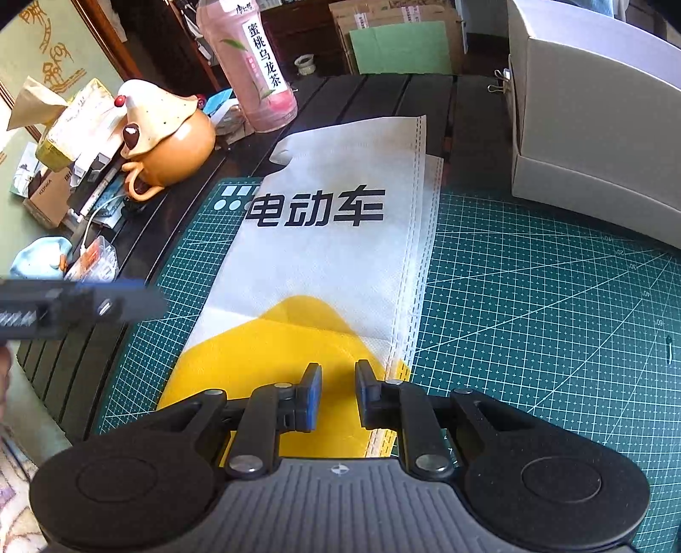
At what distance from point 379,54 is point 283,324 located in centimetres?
150.9

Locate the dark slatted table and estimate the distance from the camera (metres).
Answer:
(426, 94), 0.303 metres

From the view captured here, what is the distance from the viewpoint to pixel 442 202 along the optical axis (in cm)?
21.5

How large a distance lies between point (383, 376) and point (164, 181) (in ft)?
1.04

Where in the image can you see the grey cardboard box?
(596,128)

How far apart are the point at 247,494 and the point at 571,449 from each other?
0.222 ft

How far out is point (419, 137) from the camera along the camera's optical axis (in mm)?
245

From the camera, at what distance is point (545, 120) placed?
129mm

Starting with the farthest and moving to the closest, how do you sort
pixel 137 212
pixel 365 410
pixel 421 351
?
pixel 137 212 > pixel 421 351 > pixel 365 410

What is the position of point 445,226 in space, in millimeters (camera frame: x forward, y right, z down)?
(204, 71, -48)

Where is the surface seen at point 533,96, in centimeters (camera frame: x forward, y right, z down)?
(12.0, 10.3, -10.7)

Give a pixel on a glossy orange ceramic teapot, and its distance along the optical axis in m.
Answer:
[170,145], 0.273 m

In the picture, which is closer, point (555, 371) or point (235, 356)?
point (555, 371)

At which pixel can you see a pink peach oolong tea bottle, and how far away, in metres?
[251,64], 0.249 metres

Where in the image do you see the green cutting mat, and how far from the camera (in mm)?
[532,298], 164 mm

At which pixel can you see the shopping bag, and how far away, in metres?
(336, 255), 0.212 metres

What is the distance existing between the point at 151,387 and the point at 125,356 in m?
0.05

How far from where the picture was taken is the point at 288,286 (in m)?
0.21

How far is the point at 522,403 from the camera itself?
0.14 metres

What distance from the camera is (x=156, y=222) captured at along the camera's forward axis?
0.989 feet

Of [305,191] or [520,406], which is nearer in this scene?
[520,406]

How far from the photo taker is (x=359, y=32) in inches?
41.91

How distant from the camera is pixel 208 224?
26.8cm
